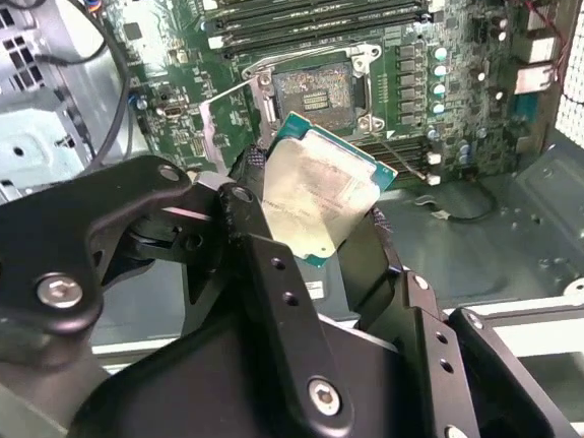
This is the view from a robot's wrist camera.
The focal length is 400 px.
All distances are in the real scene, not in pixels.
Euclidean the point at (102, 396)–the point at (276, 415) - 0.025 meters.
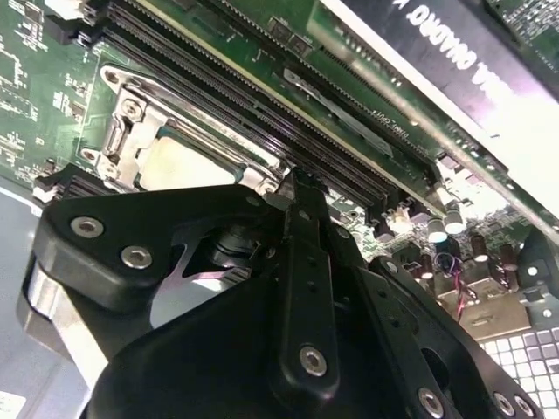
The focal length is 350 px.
Euclidean the point at (495, 320)–the point at (307, 92) - 0.150 meters.
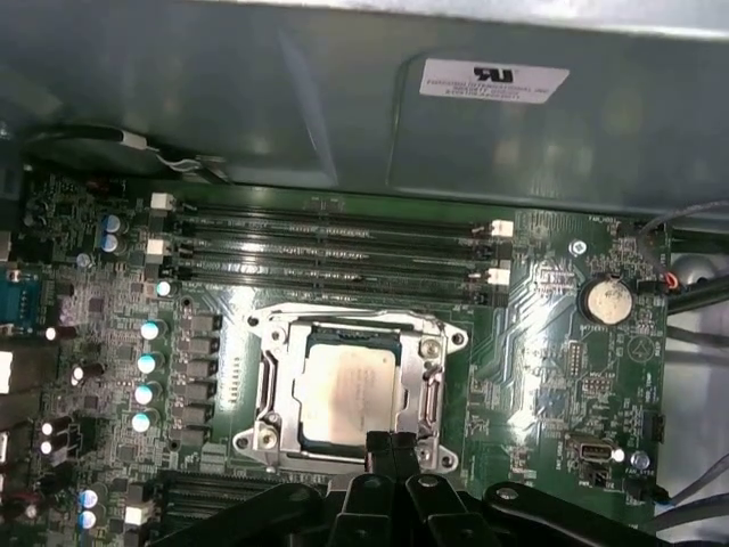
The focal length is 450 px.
Euclidean the point at (250, 65)–the point at (523, 171) - 0.103 meters.
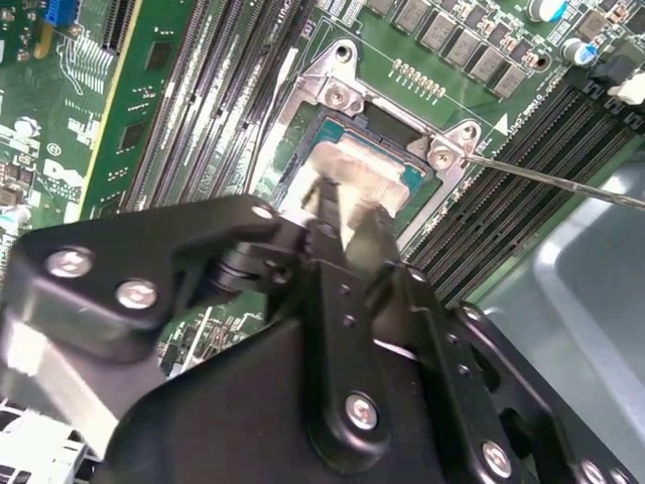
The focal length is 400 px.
Euclidean the point at (460, 252)–the point at (593, 287) - 0.053 meters.
